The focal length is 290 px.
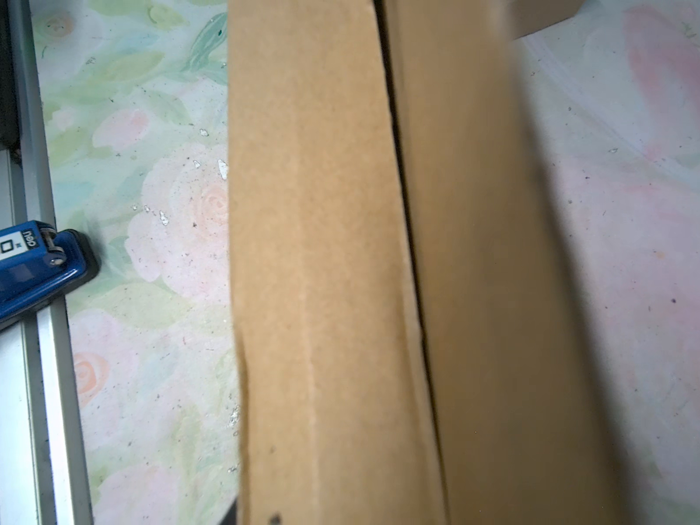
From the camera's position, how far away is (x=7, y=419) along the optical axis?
176 mm

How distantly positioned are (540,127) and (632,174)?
0.080m

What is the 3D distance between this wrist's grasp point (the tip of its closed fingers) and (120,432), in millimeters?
169

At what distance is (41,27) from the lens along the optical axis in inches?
10.16

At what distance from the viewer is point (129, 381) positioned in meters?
0.184

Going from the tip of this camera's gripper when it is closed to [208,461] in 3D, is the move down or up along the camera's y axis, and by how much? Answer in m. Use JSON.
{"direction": "down", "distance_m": 0.059}

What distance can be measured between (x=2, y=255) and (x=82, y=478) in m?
0.129

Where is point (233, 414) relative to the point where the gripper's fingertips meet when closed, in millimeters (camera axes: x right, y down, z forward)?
(-71, 35, 90)

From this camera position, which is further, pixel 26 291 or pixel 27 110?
pixel 27 110

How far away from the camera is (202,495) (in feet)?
0.554

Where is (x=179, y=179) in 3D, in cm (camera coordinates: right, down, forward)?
(-12.9, -5.8, 22.4)

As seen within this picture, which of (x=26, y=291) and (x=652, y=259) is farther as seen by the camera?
(x=652, y=259)

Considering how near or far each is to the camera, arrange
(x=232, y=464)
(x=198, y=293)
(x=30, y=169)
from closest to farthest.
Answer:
(x=232, y=464) → (x=198, y=293) → (x=30, y=169)

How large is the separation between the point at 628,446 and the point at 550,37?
0.316 metres

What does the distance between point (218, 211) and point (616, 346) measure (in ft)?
0.971

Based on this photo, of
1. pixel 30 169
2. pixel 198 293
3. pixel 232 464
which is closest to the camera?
pixel 232 464

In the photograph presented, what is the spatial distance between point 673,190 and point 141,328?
0.412 meters

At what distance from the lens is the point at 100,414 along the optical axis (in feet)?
0.586

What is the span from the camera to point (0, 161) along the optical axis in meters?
0.222

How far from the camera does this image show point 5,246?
0.543 ft

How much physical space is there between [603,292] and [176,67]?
0.373 meters

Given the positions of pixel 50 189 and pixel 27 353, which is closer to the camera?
pixel 27 353

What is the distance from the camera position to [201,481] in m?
0.171

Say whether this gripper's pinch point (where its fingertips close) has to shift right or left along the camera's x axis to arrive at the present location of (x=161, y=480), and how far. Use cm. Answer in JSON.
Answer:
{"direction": "left", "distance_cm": 11.1}

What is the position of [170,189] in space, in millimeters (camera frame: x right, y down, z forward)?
(-134, -50, 222)

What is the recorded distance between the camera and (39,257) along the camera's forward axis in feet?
0.560

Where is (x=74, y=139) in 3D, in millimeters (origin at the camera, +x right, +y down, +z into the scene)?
(-213, -89, 230)
